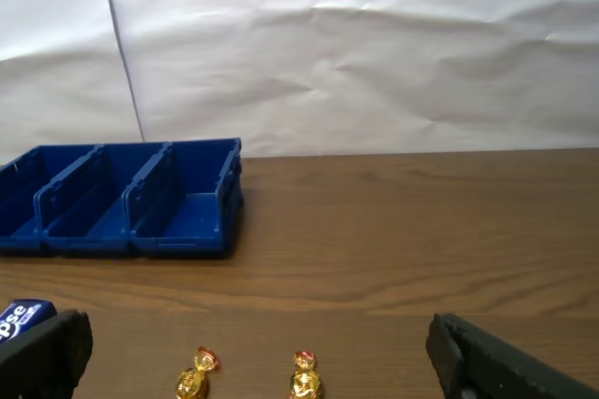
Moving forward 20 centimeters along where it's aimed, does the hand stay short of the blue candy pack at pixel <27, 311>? no
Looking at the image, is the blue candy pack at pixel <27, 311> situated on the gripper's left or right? left
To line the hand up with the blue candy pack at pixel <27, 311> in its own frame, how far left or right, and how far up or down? 20.6 centimeters left / 15.6 centimeters down
